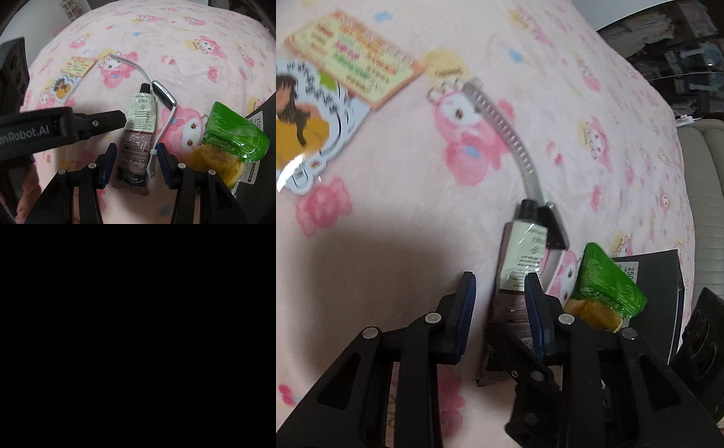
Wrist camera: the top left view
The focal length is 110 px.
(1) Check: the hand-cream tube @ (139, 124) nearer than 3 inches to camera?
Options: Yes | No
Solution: No
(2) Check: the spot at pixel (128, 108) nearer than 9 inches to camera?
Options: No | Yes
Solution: Yes
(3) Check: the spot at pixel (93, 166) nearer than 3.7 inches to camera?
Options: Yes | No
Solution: Yes
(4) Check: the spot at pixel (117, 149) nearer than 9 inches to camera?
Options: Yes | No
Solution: Yes
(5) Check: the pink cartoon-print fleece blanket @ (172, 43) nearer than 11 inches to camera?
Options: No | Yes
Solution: Yes
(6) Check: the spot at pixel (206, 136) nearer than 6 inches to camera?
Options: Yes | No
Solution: Yes
